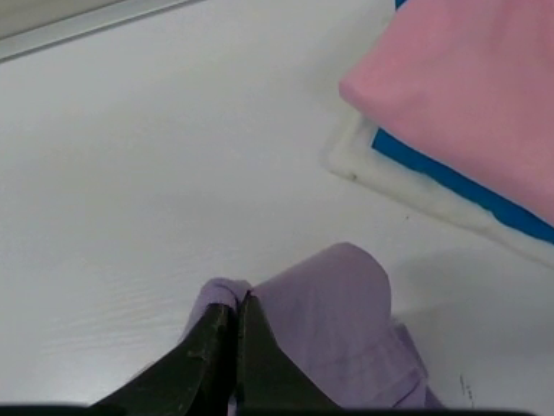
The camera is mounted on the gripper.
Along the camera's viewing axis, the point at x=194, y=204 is 46.2 cm out.
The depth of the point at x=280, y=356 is 10.1 cm.
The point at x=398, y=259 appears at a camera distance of 41.7 cm.
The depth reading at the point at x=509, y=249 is 39.9 cm.
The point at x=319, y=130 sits 45.7 cm from the camera.
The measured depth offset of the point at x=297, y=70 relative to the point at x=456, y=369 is 8.7 cm.
